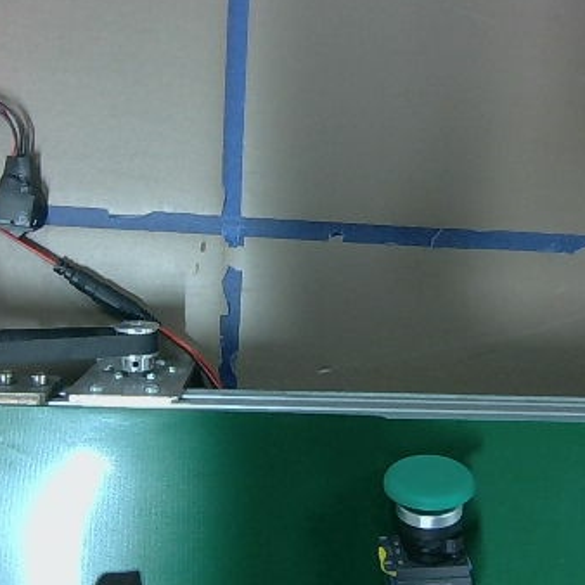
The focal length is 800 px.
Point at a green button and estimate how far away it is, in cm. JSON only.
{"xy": [421, 483], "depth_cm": 34.1}
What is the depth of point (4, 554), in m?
0.358
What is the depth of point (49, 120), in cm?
39.5
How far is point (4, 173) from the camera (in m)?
0.390
